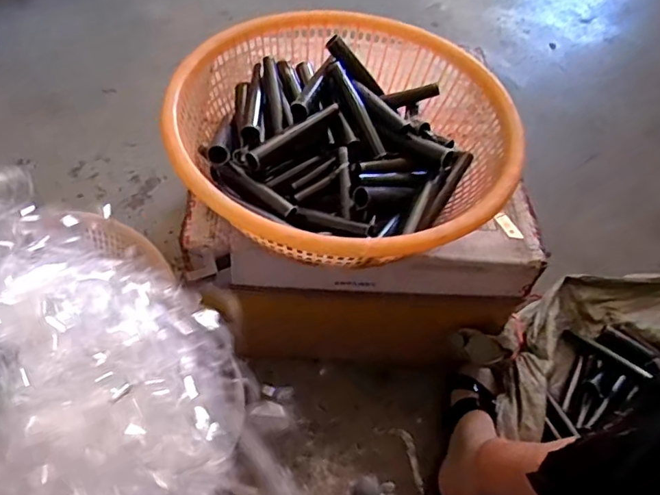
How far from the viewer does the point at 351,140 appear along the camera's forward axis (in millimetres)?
687

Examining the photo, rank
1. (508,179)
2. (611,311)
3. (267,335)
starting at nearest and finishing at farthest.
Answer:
1. (508,179)
2. (267,335)
3. (611,311)

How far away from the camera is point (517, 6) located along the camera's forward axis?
154.4cm

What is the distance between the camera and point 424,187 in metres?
0.67

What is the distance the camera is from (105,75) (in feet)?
4.14

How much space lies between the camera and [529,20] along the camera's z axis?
150.6 cm

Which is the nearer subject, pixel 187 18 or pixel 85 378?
pixel 85 378

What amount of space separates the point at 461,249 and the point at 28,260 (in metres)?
0.52

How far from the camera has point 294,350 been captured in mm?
879

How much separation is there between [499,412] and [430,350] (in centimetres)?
12.1

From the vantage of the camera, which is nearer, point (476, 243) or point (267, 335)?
point (476, 243)

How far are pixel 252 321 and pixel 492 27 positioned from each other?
1.11m

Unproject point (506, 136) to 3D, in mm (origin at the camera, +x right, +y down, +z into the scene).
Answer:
(200, -127, 648)

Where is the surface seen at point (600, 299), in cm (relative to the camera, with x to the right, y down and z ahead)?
(45.8, 8.9, 98.9)

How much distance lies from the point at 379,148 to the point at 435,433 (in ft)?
1.45

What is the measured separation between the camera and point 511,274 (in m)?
0.70

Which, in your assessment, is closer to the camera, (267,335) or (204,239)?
(204,239)

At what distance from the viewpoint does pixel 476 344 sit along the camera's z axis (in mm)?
778

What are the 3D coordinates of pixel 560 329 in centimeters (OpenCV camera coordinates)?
(38.4, 13.8, 97.0)

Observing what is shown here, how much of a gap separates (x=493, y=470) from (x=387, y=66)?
532mm

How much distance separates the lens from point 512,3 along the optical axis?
60.72 inches

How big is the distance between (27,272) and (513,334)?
2.446 ft

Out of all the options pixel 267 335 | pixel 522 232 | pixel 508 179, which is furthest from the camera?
pixel 267 335
